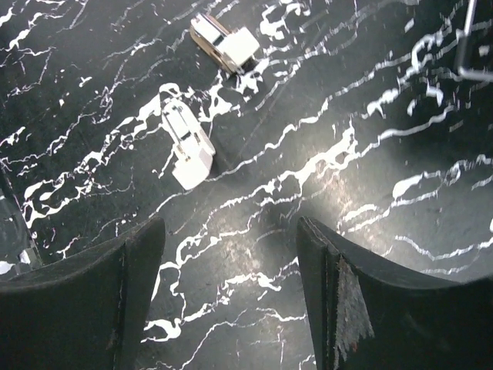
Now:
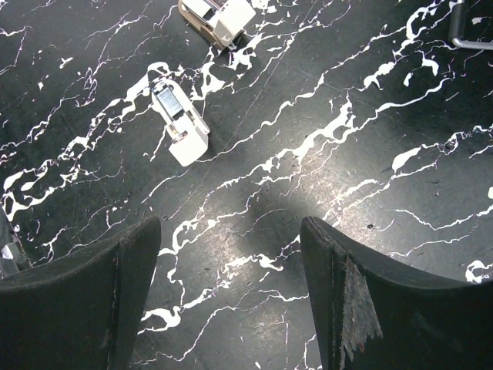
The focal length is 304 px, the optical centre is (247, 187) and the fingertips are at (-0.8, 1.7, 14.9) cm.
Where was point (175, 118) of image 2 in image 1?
[182, 138]
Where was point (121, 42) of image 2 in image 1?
[136, 64]
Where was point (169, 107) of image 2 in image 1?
[177, 128]
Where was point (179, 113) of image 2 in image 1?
[186, 135]
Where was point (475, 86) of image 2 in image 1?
[480, 116]
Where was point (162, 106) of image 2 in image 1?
[170, 127]
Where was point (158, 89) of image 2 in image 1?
[167, 111]
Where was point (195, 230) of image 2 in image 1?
[198, 247]
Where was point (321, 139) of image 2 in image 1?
[323, 164]
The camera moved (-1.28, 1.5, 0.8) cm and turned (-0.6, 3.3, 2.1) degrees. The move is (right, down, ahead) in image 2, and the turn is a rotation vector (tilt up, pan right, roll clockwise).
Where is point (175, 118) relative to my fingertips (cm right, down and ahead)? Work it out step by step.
Match in image 1: (182, 138)
Lens distortion: small
Without the rotation = (182, 138) rotated by (0.6, -3.3, -2.1) degrees = (161, 137)
Parallax in y = 137 − 118 = 19 px
Pixels from centre = 137 − 187 = -50 px
Depth = (focal length × move down − pixels from centre × move ahead) ÷ parallax = (304 × 1.5 − (-50) × 0.8) ÷ 19 = (456 − (-40)) ÷ 19 = 496 ÷ 19 = 26.1 cm
Right of the camera = (x − centre x) × depth ÷ focal length = (175 − 247) × 26.1 ÷ 304 = -6.2 cm
Down from the camera = (y − centre y) × depth ÷ focal length = (118 − 187) × 26.1 ÷ 304 = -5.9 cm
Offset = (right, down, depth) − fingertips = (-6.2, -5.9, 26.1) − (-0.8, 1.7, 14.9) = (-5.4, -7.6, 11.2) cm
If I closed now, would that point be between the fingertips? no
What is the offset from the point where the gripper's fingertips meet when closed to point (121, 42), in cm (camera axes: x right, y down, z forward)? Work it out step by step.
Match in image 1: (136, 64)
Lens distortion: small
Without the rotation = (136, 64) rotated by (0.6, -3.3, -2.1) degrees = (111, 62)
Parallax in y = 62 − 42 = 20 px
Pixels from centre = 62 − 187 = -125 px
Depth = (focal length × move down − pixels from centre × move ahead) ÷ parallax = (304 × 1.5 − (-125) × 0.8) ÷ 20 = (456 − (-100)) ÷ 20 = 556 ÷ 20 = 27.8 cm
Right of the camera ≈ -11.6 cm
Down from the camera ≈ -13.4 cm
Offset = (right, down, depth) − fingertips = (-11.6, -13.4, 27.8) − (-0.8, 1.7, 14.9) = (-10.8, -15.1, 12.9) cm
If I closed now, would that point be between the fingertips? no
